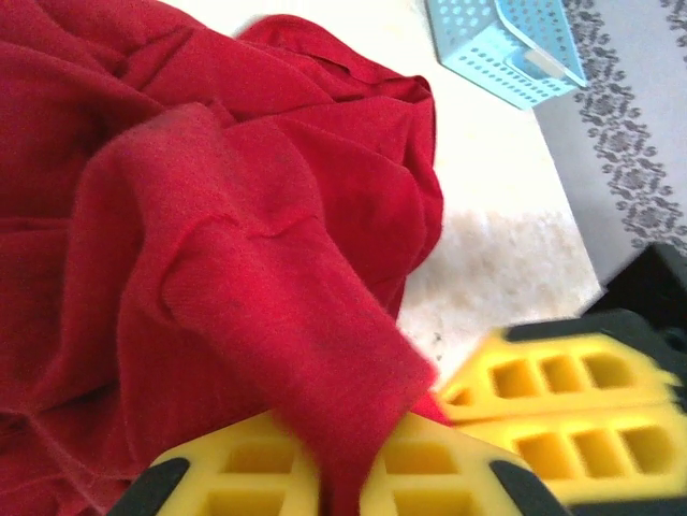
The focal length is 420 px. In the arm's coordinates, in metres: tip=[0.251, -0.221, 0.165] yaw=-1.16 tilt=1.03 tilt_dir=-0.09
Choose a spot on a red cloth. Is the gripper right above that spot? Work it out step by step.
Red cloth: pixel (220, 203)
Spot straight below the gripper: (145, 426)
Error right in the image ≈ -0.033 m, ignoring height (the point only appears right of the landing spot because of the viewpoint)
Error up in the image ≈ 0.043 m
Image right, in the arm's axes = (cos(yaw), sin(yaw)) = (cos(-1.16), sin(-1.16)) = (0.399, -0.917)
Image up, in the arm's axes = (-sin(yaw), cos(yaw)) = (0.917, 0.399)
Move = error right · image right + error up · image up = -0.033 · (0.399, -0.917) + 0.043 · (0.917, 0.399) = (0.026, 0.047) m
Goal = tip + move = (0.251, -0.221) + (0.026, 0.047) = (0.277, -0.174) m
Distance to move = √(0.026² + 0.047²) = 0.054 m
Lined up (within 0.02 m)? 0.054 ≥ 0.02, so no
